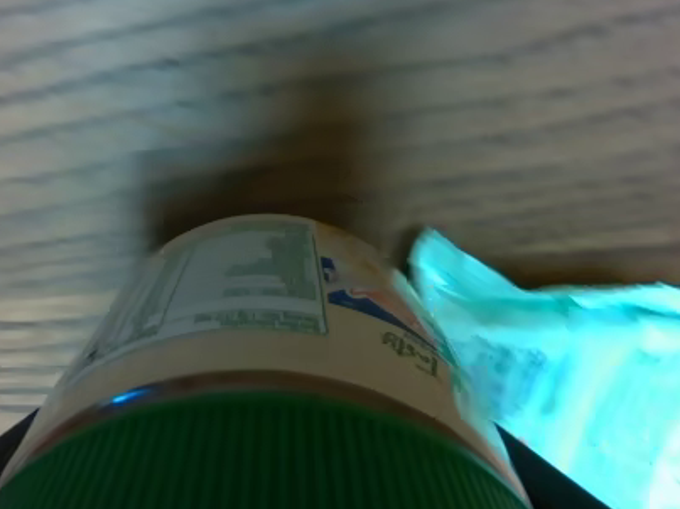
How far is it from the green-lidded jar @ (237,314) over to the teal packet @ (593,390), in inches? Roughly 3.8 in
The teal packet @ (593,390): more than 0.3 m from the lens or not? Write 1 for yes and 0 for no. 0
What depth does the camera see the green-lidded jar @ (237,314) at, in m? Roughly 0.074 m
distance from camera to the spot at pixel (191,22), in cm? Roughly 11.3 cm
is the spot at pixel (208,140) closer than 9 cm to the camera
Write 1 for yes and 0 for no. 0
